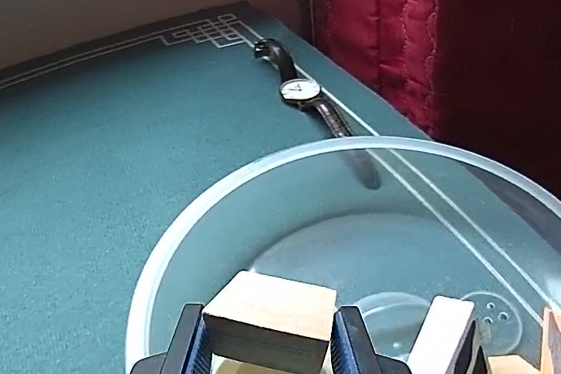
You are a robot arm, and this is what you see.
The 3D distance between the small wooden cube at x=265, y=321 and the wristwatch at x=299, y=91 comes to 265 millimetres.
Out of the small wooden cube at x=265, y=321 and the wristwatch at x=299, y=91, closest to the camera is the small wooden cube.
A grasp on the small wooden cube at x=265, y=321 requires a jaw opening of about 30 millimetres.
